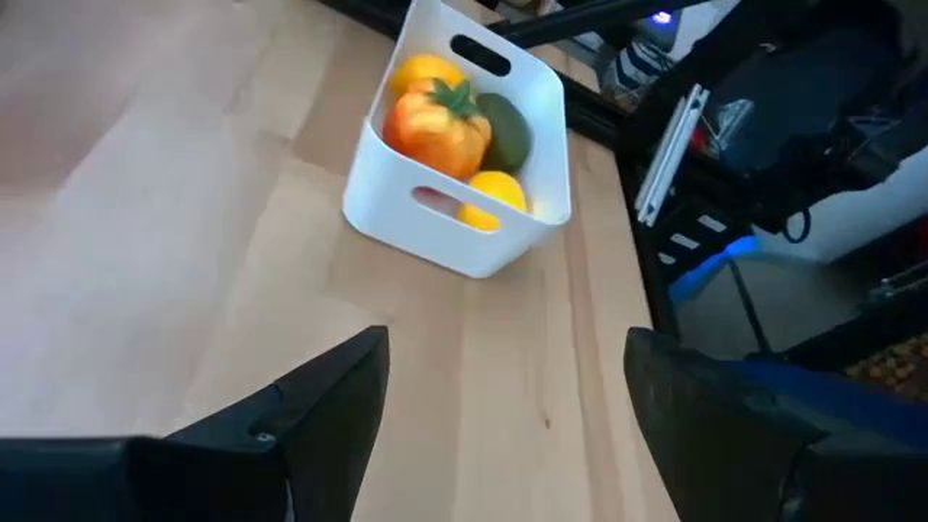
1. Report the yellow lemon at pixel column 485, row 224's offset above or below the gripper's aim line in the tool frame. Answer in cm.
It's 2.5 cm down.
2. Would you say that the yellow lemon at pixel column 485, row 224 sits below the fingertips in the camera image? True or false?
False.
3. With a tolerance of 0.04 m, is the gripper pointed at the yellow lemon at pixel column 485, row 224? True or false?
true
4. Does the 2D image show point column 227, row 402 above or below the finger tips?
Point column 227, row 402 appears below the finger tips in the 2D image.
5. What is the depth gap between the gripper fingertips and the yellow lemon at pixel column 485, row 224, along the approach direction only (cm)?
I'd say 20.7 cm.
